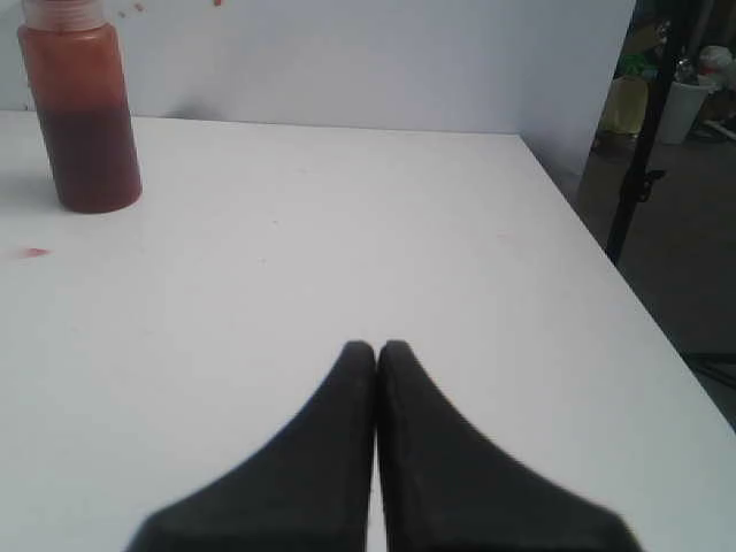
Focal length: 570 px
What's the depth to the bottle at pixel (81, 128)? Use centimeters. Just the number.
48.6
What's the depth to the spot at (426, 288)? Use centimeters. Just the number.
45.5
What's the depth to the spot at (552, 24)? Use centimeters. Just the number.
67.4
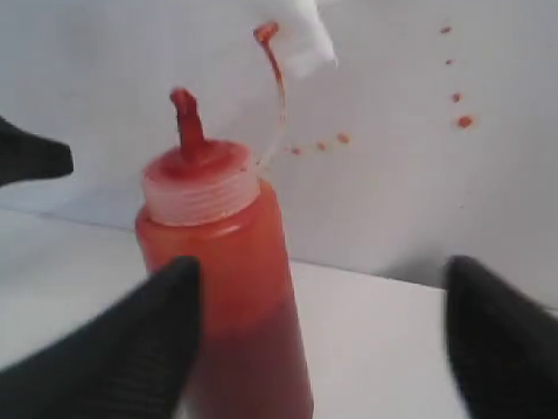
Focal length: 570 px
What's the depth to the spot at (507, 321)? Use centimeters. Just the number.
9.0
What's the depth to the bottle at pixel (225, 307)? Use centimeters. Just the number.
27.8
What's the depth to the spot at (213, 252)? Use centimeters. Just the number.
26.2
